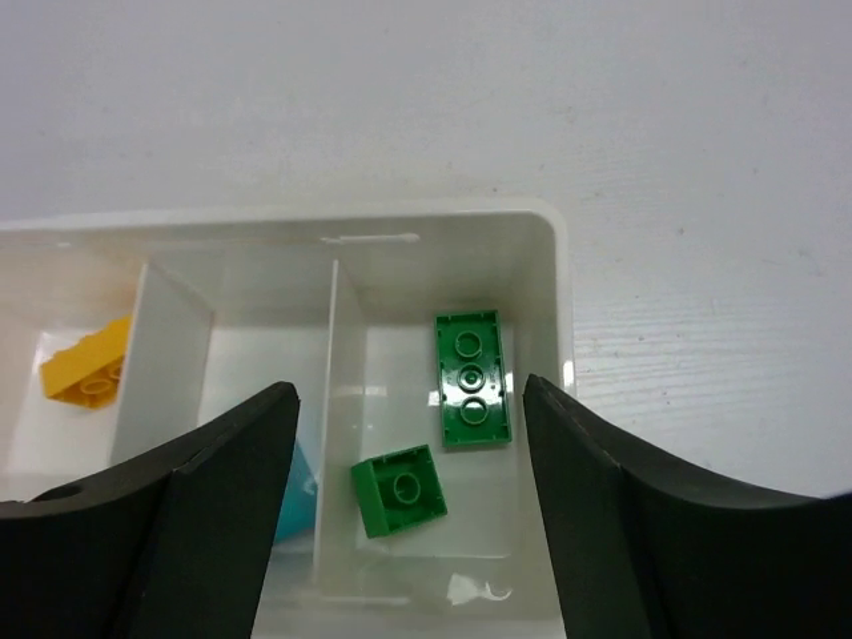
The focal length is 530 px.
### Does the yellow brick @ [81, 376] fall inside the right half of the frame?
no

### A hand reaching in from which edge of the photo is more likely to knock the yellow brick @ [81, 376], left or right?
left

